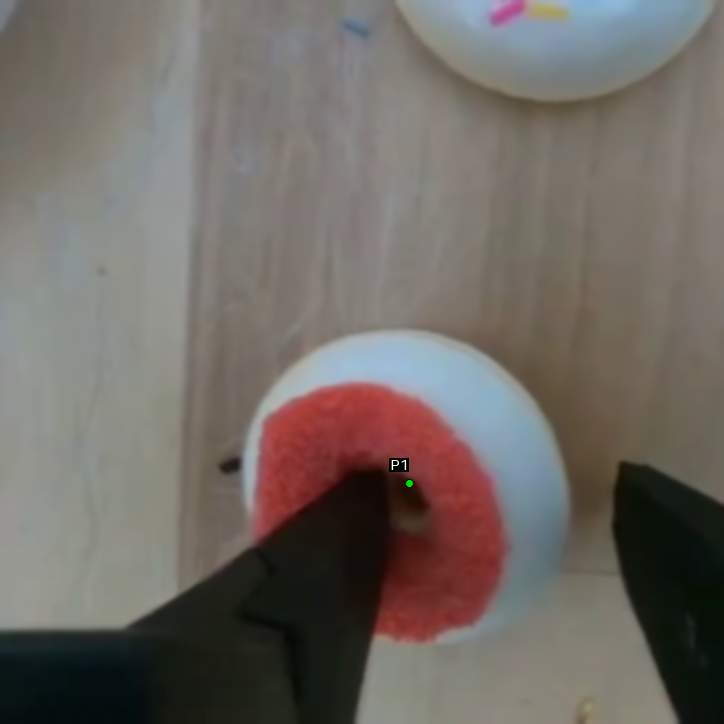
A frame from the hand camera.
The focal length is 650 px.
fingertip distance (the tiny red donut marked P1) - 22 millimetres
